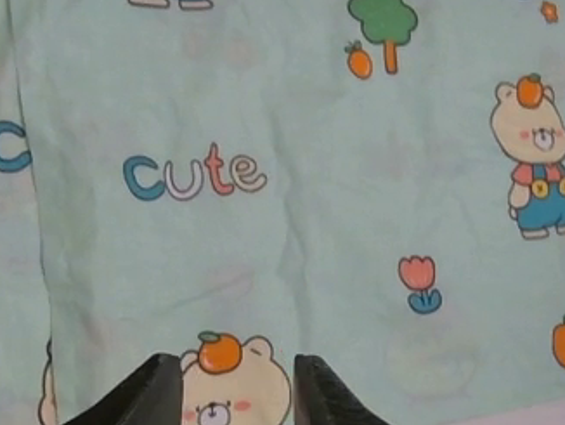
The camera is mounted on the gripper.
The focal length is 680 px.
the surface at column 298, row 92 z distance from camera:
0.428 m
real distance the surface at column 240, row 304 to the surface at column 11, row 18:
0.196 m
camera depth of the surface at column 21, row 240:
0.345 m
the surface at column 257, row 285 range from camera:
0.395 m
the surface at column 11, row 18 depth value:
0.363 m
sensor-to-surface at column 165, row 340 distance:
0.367 m
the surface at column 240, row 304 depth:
0.389 m
